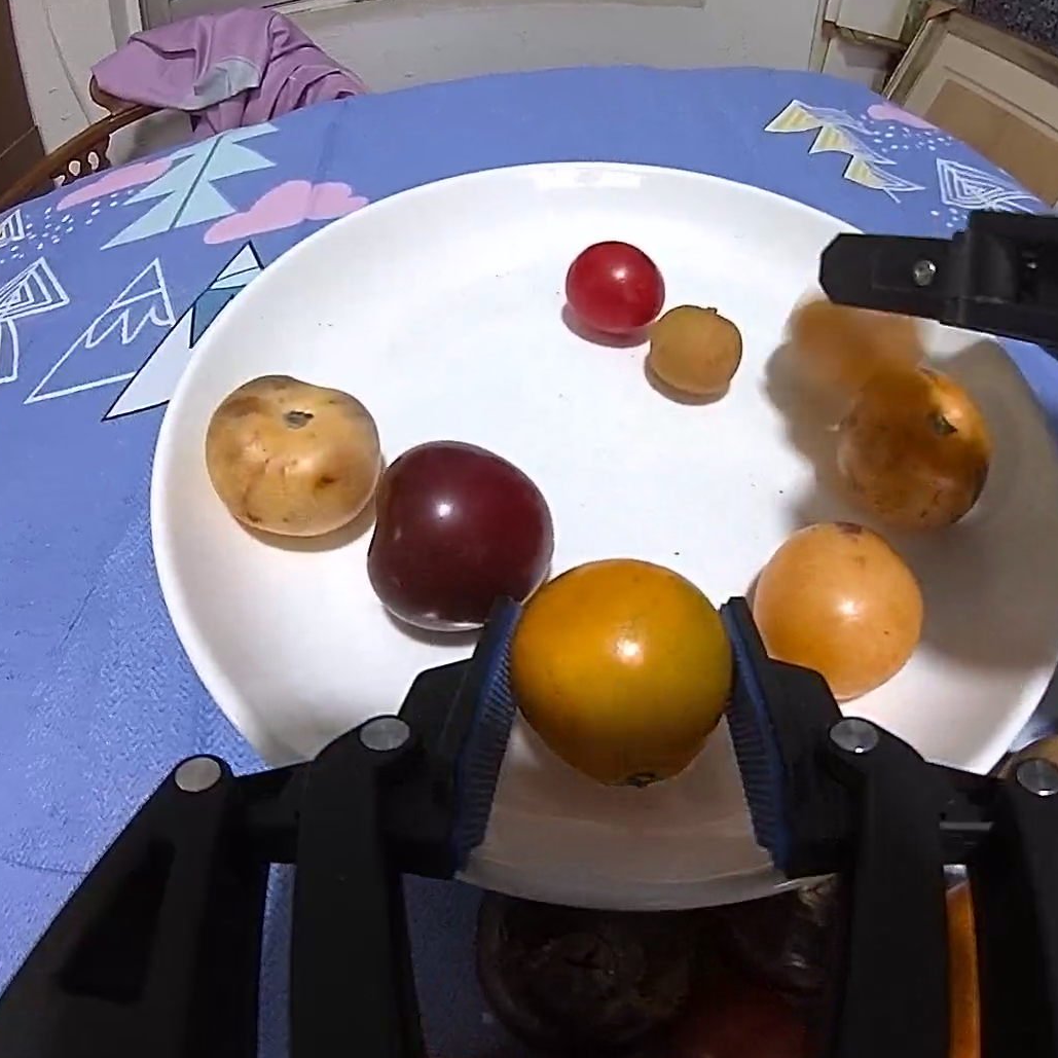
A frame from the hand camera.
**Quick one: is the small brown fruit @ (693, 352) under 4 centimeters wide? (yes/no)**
yes

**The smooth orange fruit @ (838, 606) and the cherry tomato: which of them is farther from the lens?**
cherry tomato

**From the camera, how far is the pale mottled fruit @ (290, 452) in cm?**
13

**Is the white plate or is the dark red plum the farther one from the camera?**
white plate

